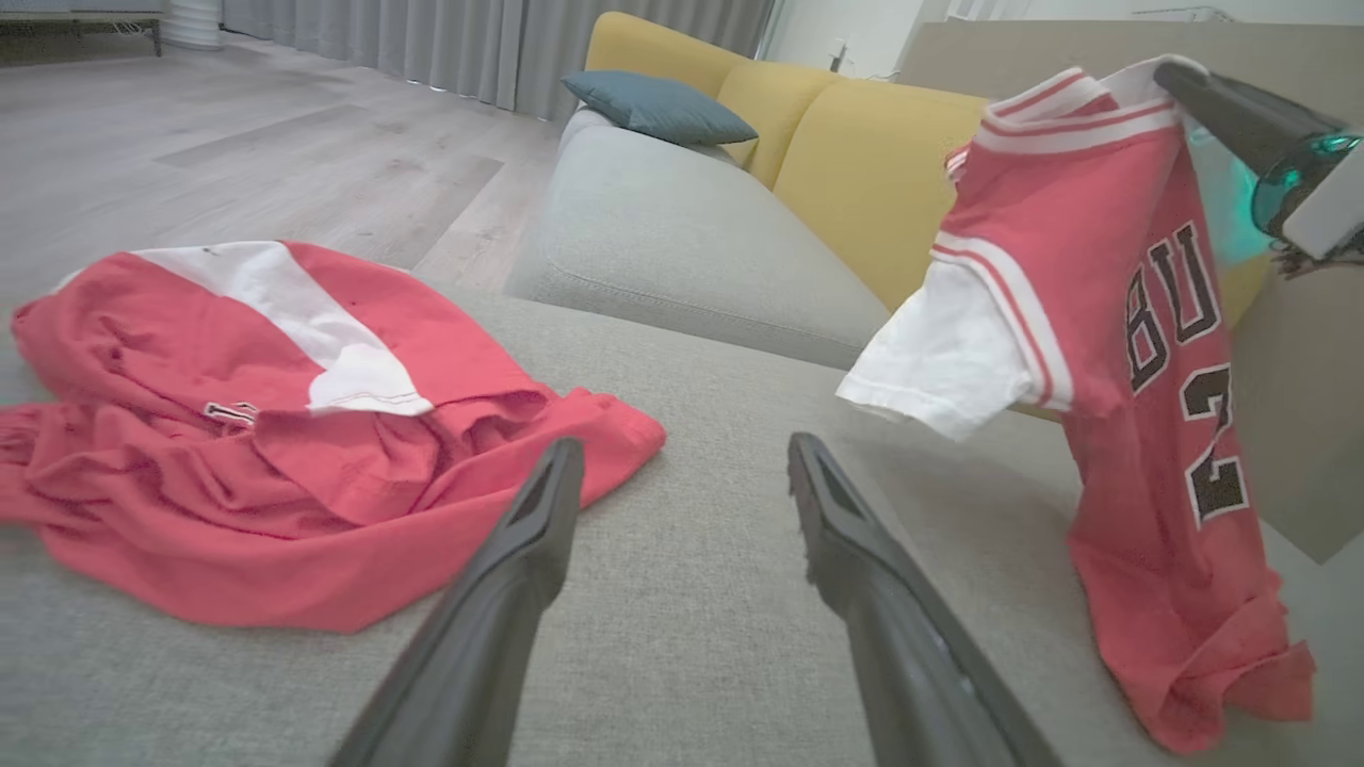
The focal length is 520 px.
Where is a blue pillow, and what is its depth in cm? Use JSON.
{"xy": [661, 108], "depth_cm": 152.4}
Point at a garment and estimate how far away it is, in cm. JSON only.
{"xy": [268, 472], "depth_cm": 17.7}
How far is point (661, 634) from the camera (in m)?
0.201
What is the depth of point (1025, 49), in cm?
112.9
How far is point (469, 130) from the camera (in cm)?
245.4
